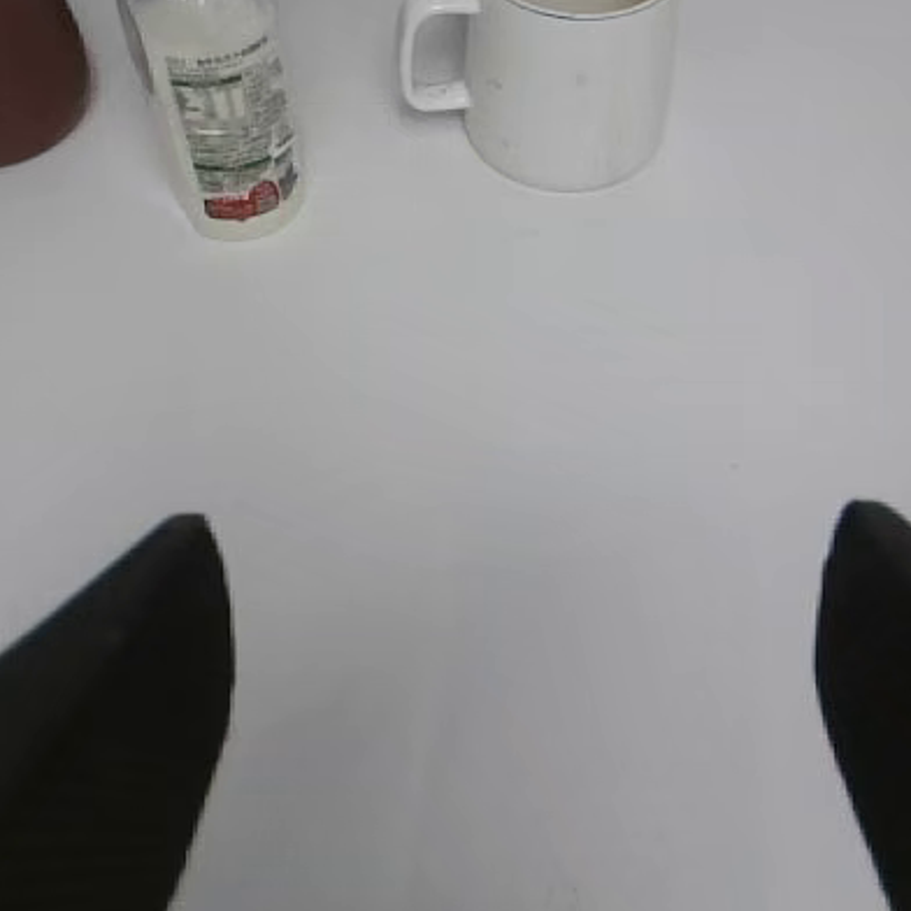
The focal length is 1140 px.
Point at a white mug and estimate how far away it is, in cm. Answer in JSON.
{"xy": [551, 112], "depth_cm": 45.2}
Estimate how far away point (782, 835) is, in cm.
33.2
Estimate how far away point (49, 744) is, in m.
0.080
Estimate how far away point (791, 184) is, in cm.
49.2
